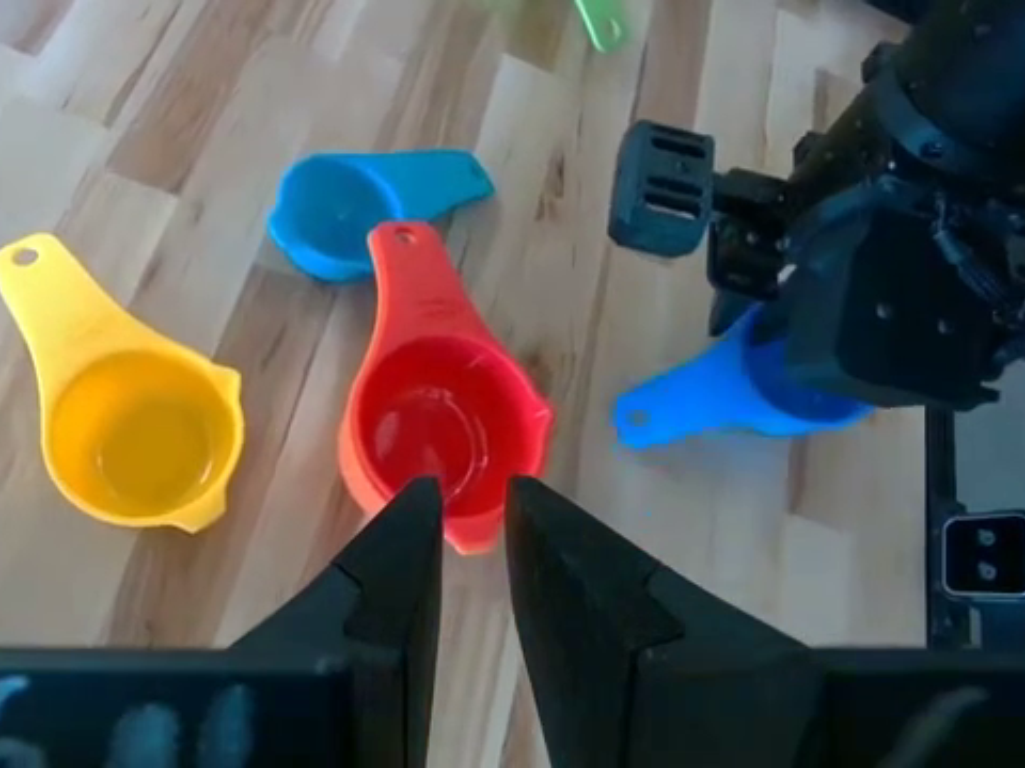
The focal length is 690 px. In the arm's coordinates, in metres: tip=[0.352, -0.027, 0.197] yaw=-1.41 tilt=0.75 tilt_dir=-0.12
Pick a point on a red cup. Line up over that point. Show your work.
Red cup: pixel (445, 436)
Spot straight below the gripper: (319, 600)
Error right in the image ≈ 0.050 m
Error up in the image ≈ 0.072 m
Image right, in the arm's axes = (cos(yaw), sin(yaw)) = (cos(-1.41), sin(-1.41)) = (0.160, -0.987)
Image up, in the arm's axes = (-sin(yaw), cos(yaw)) = (0.987, 0.160)
Move = error right × image right + error up × image up = 0.050 × (0.160, -0.987) + 0.072 × (0.987, 0.160) = (0.079, -0.038) m
Goal = tip + move = (0.352, -0.027) + (0.079, -0.038) = (0.431, -0.065) m
Distance to move = √(0.079² + (-0.038)²) = 0.088 m
Lined up to begin with (within 0.02 m)? 0.088 ≥ 0.02, so no
